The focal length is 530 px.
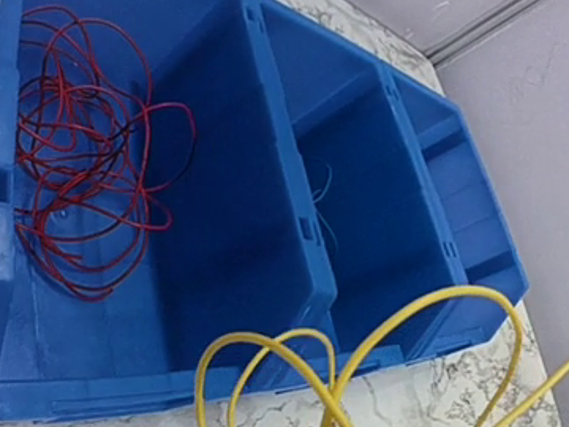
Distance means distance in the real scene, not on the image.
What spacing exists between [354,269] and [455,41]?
696mm

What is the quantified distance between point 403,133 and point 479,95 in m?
0.60

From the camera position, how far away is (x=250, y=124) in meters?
0.28

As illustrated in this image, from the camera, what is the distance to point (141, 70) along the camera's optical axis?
0.35 meters

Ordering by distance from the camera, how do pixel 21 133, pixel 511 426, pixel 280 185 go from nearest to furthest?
pixel 280 185 → pixel 21 133 → pixel 511 426

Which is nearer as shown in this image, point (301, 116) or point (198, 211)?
point (198, 211)

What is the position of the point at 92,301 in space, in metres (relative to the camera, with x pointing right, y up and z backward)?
(-0.104, -0.048, -0.275)

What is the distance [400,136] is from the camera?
1.282ft

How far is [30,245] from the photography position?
26.0cm

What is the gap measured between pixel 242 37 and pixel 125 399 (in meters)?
0.20

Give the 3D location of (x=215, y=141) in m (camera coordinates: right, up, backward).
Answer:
(-0.039, 0.040, -0.295)

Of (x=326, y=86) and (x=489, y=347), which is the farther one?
(x=489, y=347)

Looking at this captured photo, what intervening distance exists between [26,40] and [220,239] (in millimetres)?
168

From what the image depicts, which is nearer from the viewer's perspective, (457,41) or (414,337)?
(414,337)

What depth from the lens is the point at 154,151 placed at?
33.8cm

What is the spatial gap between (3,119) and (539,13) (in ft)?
3.07

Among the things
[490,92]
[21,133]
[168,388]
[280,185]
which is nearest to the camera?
[168,388]

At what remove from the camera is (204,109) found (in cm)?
30.7

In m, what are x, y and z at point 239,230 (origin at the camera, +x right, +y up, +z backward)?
(-0.023, -0.008, -0.273)

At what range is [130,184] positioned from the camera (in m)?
0.31

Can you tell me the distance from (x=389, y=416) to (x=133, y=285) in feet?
0.80

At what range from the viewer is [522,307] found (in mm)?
749

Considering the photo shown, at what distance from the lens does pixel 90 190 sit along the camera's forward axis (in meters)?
0.30
